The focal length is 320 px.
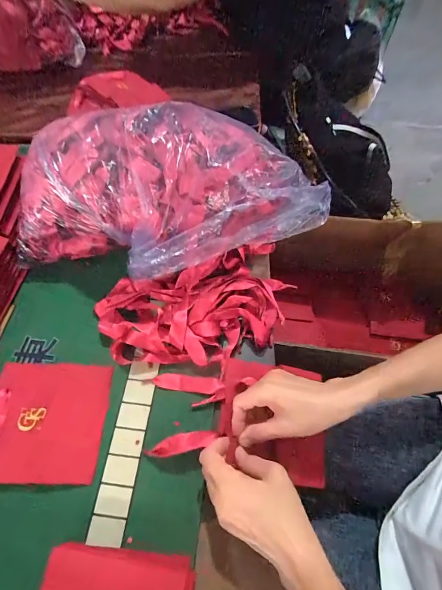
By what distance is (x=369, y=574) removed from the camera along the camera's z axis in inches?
15.45

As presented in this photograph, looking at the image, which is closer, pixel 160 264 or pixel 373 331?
pixel 160 264

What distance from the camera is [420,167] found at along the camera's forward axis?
4.302 ft

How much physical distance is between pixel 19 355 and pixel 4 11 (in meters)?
0.791

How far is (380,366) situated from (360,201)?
22.32 inches

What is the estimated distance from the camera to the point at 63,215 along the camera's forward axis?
1.484 feet

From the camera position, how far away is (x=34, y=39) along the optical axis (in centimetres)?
75.7

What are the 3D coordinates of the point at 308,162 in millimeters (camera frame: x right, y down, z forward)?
(182, -275, 659)

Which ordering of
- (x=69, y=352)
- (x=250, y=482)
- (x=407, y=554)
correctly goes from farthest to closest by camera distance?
(x=69, y=352)
(x=407, y=554)
(x=250, y=482)

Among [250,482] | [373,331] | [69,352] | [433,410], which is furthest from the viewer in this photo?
[373,331]

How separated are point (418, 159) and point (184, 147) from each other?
1.318 metres

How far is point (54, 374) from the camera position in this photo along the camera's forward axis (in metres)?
0.425

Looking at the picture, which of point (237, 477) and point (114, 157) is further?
point (114, 157)

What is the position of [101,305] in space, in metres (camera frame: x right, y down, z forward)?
(-0.179, 0.016, 0.473)

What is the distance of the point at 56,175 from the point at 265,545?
0.483 meters

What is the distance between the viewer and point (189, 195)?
1.329ft

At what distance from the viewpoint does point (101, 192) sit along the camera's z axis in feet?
1.315

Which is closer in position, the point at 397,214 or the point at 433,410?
the point at 433,410

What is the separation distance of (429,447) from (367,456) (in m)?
0.083

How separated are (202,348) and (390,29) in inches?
42.26

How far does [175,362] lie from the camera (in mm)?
440

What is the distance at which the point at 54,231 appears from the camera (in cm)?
46.8

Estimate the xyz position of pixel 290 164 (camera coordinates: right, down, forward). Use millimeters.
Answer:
(103, -194, 471)
